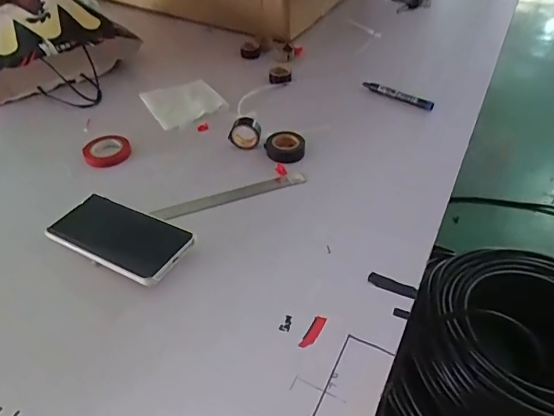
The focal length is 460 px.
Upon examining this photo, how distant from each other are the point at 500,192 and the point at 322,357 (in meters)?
1.412

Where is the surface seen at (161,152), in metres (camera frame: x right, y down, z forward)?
(-0.162, -0.078, 0.655)

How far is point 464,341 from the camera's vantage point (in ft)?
3.241

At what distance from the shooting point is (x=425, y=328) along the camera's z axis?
1.002 meters

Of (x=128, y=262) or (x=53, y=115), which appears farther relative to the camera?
(x=53, y=115)

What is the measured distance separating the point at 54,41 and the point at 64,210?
14.41 inches

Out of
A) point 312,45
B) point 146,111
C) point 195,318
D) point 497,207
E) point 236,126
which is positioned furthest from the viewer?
point 497,207

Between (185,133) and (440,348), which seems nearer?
(185,133)

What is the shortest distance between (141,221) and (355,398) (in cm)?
29.3

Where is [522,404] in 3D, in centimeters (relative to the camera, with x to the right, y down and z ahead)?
(46.9, 37.6, 88.8)

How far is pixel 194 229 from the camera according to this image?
50.5 centimetres

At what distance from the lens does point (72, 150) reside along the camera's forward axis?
0.671 meters

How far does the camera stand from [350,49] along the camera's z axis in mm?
1065

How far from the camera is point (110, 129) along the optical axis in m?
0.684

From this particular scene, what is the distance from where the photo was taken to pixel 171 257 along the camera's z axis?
475 millimetres

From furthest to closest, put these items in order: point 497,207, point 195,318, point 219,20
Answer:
point 497,207, point 219,20, point 195,318

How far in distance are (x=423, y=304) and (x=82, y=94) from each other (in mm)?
790

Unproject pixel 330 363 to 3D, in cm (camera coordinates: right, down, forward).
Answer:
(4.7, 13.6, 40.7)

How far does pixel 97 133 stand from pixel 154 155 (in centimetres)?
10.4

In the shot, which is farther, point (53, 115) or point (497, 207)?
point (497, 207)

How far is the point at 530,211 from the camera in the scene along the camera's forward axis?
1598 mm

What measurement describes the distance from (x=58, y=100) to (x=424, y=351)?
2.849ft

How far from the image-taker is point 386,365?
40.5 centimetres
